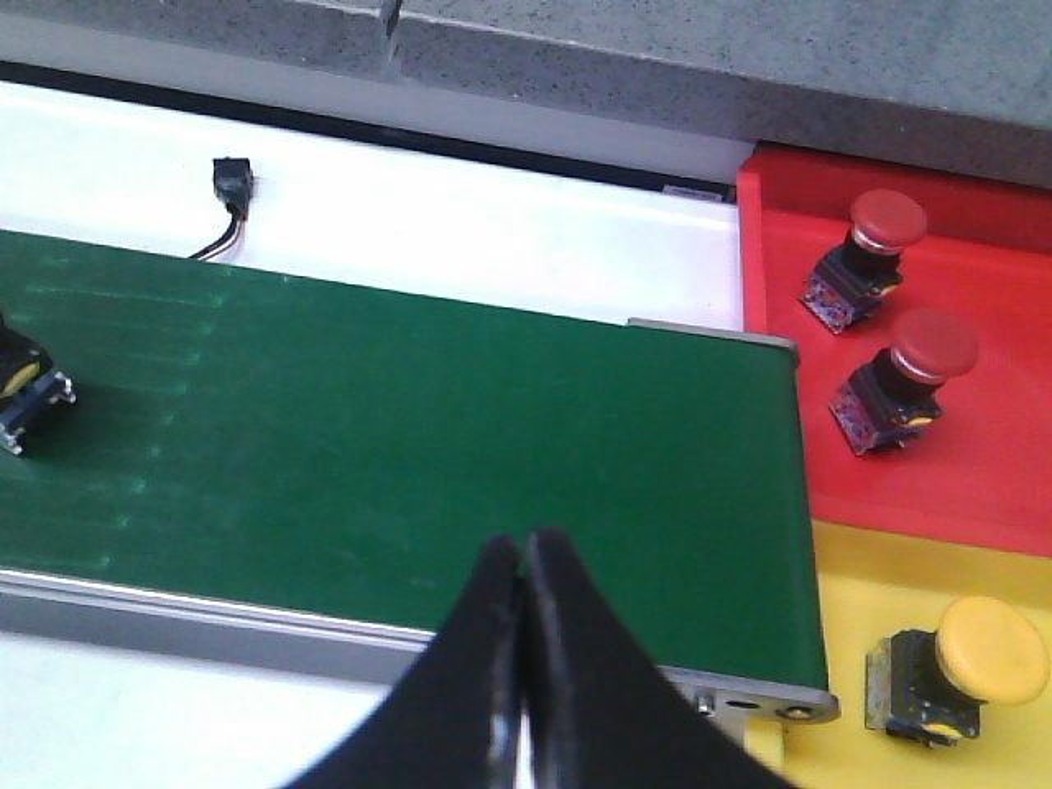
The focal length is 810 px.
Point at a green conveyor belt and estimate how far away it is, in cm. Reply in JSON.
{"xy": [293, 442], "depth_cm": 31.3}
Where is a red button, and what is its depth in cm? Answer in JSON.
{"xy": [885, 214], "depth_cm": 40.9}
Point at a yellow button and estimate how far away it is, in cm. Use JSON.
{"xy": [992, 653], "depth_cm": 28.1}
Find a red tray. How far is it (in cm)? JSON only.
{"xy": [973, 480], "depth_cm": 41.0}
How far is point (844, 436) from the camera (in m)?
0.420
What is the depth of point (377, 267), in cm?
46.1
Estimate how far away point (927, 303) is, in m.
0.481
